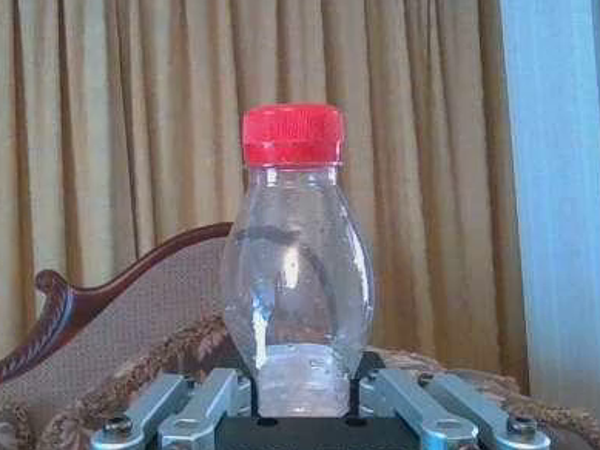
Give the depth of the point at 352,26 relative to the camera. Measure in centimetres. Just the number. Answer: 244
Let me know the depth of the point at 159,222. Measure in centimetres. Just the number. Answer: 219
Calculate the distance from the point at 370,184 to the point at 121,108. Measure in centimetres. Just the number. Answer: 100
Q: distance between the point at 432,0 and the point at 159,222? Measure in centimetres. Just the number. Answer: 147
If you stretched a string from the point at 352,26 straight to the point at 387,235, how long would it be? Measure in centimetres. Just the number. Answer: 85
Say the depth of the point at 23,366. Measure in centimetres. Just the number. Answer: 154
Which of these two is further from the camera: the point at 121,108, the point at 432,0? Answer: point at 432,0
